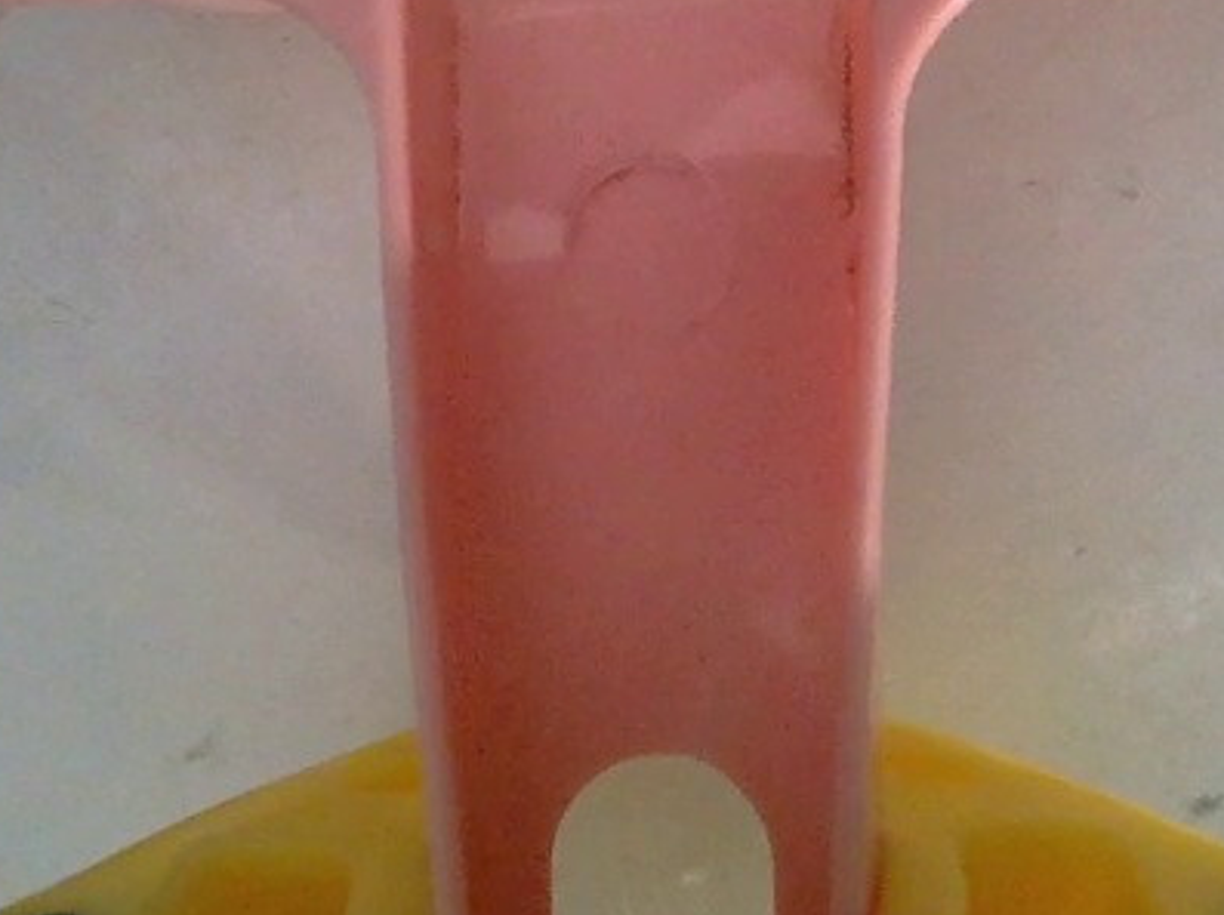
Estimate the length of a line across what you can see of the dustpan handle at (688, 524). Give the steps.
Actual size ≈ 2.6 cm
Edges: (411, 539), (876, 514)
Size in the image = √((876 − 411)² + (539 − 514)²) = 466 px
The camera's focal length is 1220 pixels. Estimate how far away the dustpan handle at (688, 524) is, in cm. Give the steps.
Depth = focal length × actual size ÷ size in the image = 1220 × 2.6 ÷ 466 = 6.8 cm
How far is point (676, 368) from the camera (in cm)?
7.1
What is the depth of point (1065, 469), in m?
0.095
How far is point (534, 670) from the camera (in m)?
0.073
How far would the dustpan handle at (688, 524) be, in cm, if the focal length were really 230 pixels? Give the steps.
Depth = focal length × actual size ÷ size in the image = 230 × 2.6 ÷ 466 = 1.3 cm
